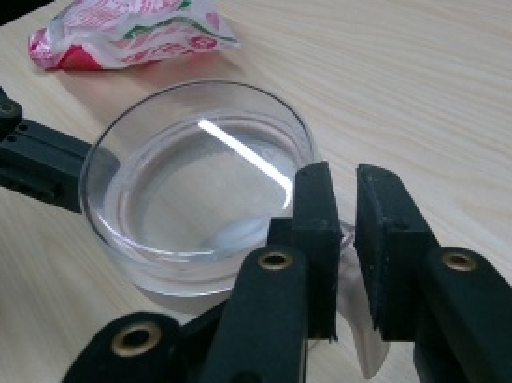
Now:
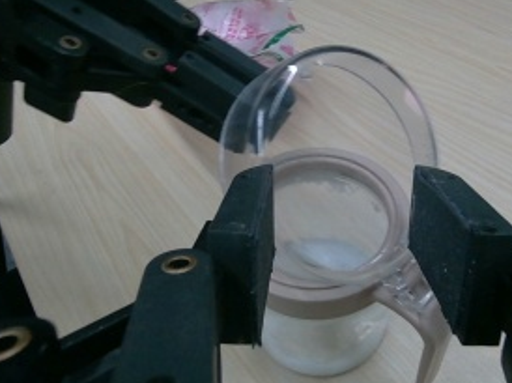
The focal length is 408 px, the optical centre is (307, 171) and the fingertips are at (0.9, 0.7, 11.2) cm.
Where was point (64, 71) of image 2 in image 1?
out of view
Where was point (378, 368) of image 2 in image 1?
[330, 352]
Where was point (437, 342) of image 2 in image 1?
[365, 330]
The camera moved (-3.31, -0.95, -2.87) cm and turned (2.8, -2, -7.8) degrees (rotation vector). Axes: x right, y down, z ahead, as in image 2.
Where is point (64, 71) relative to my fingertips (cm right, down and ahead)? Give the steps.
Same point in image 1: out of view, so can't triangulate
Estimated depth ≈ 12.6 cm
Right of the camera = (x - centre x) * depth / focal length = (64 - 307) * 12.6 / 408 = -7.5 cm
Down from the camera = (y - centre y) * depth / focal length = (71 - 171) * 12.6 / 408 = -3.1 cm
From the fingertips = (right, down, depth) - fingertips = (-7.5, -3.1, 12.6) - (0.9, 0.7, 11.2) = (-8.4, -3.8, 1.4) cm
Between the fingers? no
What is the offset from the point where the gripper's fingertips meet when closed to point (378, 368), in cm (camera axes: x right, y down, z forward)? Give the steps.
Same point in image 1: (330, 352)
Lens distortion: small
Without the rotation = (330, 352) rotated by (-2.8, 2, 7.8) degrees = (318, 379)
Shift in x = 318 - 378 = -60 px
Pixels from centre = 318 - 307 = 11 px
Depth = (focal length * move right - pixels from centre * move ahead) / shift = (408 * (-3.31) - 11 * (-2.87)) / (-60) = (-1350.48 - (-31.57)) / (-60) = -1318.91 / (-60) = 22.0 cm
Right of the camera = (x - centre x) * depth / focal length = (378 - 307) * 22.0 / 408 = 3.8 cm
Down from the camera = (y - centre y) * depth / focal length = (368 - 171) * 22.0 / 408 = 10.6 cm
From the fingertips = (right, down, depth) - fingertips = (3.8, 10.6, 22.0) - (0.9, 0.7, 11.2) = (2.9, 9.9, 10.8) cm
Between the fingers? no
